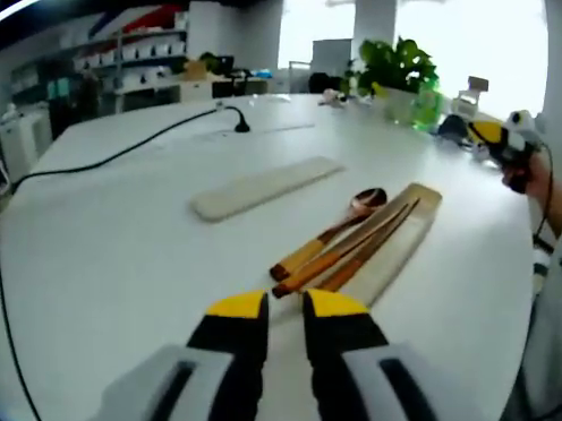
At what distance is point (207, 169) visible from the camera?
34.2 cm

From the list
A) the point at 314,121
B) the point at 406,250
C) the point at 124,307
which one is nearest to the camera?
the point at 124,307

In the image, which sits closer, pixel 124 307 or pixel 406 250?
pixel 124 307

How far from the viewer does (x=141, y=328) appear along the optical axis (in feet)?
0.427

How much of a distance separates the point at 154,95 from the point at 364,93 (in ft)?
13.351

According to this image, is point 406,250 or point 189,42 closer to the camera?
point 406,250

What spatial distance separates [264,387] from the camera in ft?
0.361

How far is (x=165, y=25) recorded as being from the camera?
3.138m

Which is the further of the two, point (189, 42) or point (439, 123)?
point (189, 42)

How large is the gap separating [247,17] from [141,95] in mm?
2777

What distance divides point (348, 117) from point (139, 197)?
2.349 feet

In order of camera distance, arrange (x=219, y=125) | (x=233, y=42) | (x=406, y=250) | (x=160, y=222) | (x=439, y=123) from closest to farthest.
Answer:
1. (x=406, y=250)
2. (x=160, y=222)
3. (x=219, y=125)
4. (x=439, y=123)
5. (x=233, y=42)

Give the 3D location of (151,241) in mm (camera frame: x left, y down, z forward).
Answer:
(126, 33, 205)

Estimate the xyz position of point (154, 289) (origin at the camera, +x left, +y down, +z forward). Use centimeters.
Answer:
(9.9, 6.4, 16.1)

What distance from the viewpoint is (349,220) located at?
24.1 cm

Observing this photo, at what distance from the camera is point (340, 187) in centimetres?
32.0

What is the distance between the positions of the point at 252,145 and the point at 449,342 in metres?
0.431

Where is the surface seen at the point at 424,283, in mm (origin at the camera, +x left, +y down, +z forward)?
(-126, 68, 176)

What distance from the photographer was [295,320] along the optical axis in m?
0.152

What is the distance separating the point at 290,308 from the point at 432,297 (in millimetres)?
121

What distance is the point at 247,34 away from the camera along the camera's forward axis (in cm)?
394.0

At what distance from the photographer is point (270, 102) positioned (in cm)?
91.6

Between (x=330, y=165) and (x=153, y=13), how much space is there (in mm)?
5159
